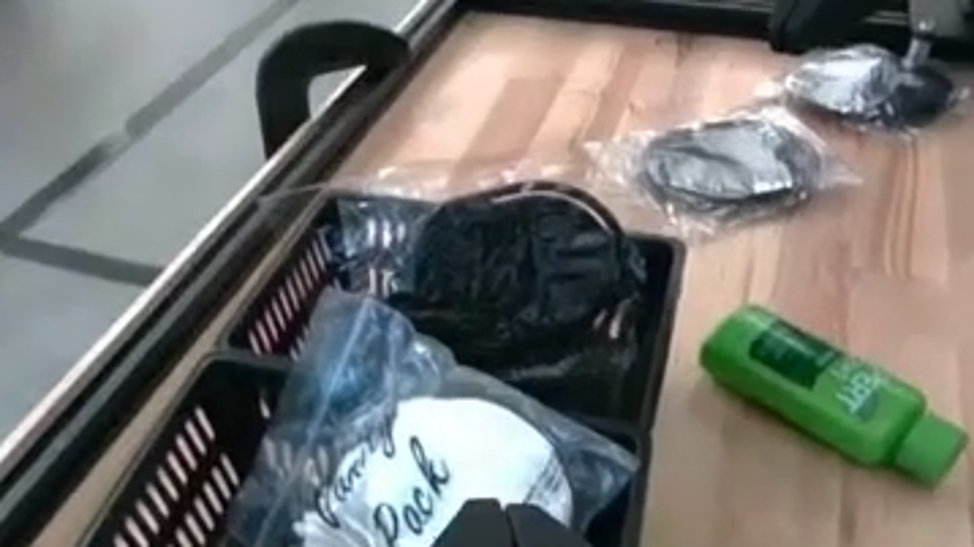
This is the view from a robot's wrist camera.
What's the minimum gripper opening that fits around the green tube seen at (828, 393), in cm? 3.5 cm
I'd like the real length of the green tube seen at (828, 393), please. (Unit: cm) 10.0 cm
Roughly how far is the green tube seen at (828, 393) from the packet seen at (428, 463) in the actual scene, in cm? 16.8 cm
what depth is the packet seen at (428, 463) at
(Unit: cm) 27.8 cm
